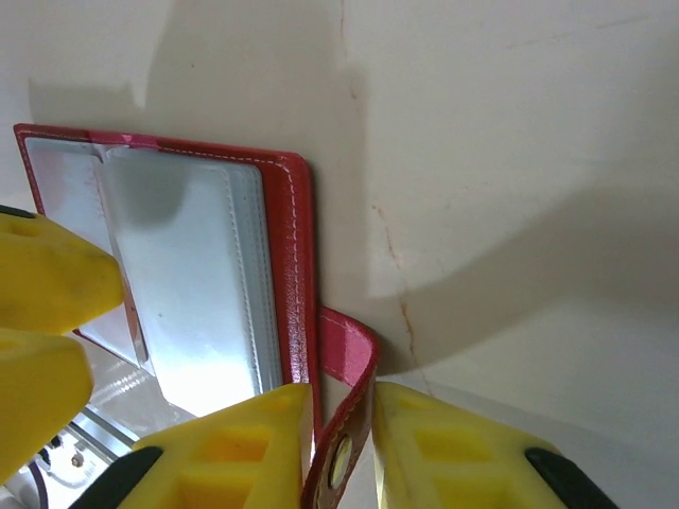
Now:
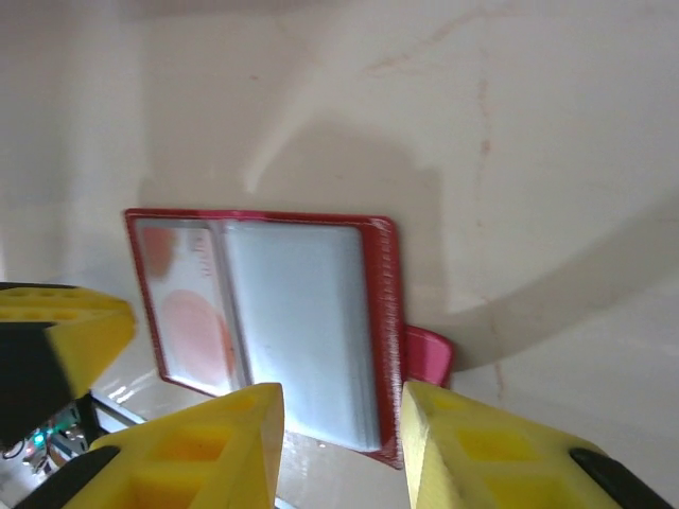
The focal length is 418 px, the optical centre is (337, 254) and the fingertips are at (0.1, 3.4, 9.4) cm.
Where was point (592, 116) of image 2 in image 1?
out of view
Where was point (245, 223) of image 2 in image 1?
[136, 151]
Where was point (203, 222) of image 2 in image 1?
[93, 146]
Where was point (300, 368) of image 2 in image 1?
[197, 345]
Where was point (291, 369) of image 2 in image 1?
[187, 346]
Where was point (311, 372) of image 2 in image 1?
[208, 352]
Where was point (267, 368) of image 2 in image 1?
[162, 341]
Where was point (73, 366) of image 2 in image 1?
out of view
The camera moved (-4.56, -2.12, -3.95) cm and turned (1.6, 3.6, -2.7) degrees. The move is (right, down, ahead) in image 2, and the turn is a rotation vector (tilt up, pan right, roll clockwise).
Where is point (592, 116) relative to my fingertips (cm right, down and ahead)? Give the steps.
In image 1: out of view, so can't triangulate
Estimated depth ≈ 10.4 cm
Right of the camera = (x - centre x) * depth / focal length = (592 - 337) * 10.4 / 418 = 6.3 cm
Down from the camera = (y - centre y) * depth / focal length = (116 - 254) * 10.4 / 418 = -3.4 cm
Offset = (right, down, depth) - fingertips = (6.3, -3.4, 10.4) - (0.1, 3.4, 9.4) = (6.2, -6.8, 1.0) cm
Between the fingers? no
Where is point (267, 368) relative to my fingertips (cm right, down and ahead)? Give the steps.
In image 1: (162, 341)
Lens distortion: small
With the camera's turn undone = (162, 341) rotated by (-1.6, -3.6, 2.7) degrees = (125, 347)
Shift in x = 125 - 267 = -142 px
Pixels from centre = 125 - 337 = -212 px
Depth = (focal length * move right - pixels from centre * move ahead) / shift = (418 * (-4.56) - (-212) * (-3.95)) / (-142) = (-1906.08 - 837.4) / (-142) = -2743.48 / (-142) = 19.3 cm
Right of the camera = (x - centre x) * depth / focal length = (267 - 337) * 19.3 / 418 = -3.2 cm
Down from the camera = (y - centre y) * depth / focal length = (368 - 254) * 19.3 / 418 = 5.3 cm
Offset = (right, down, depth) - fingertips = (-3.2, 5.3, 19.3) - (0.1, 3.4, 9.4) = (-3.3, 1.9, 9.9) cm
Between the fingers? no
